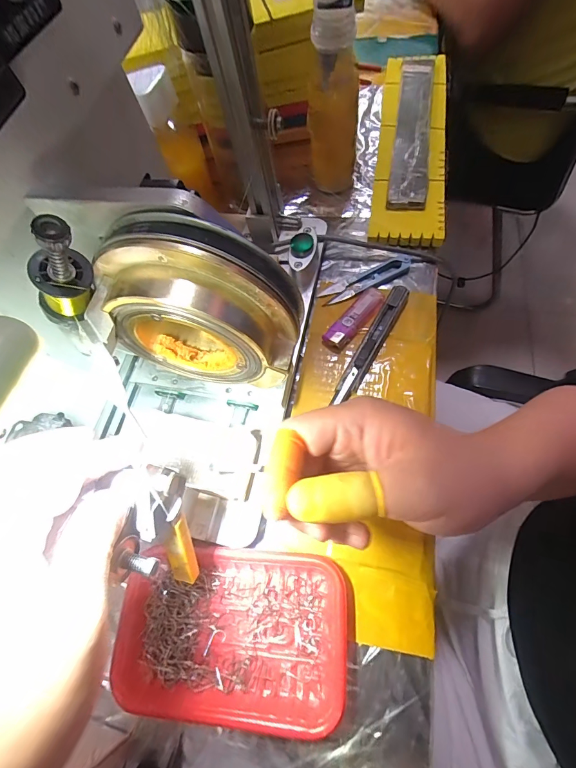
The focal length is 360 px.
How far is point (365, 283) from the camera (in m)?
0.38
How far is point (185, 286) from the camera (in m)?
0.18
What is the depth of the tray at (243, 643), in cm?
26.7
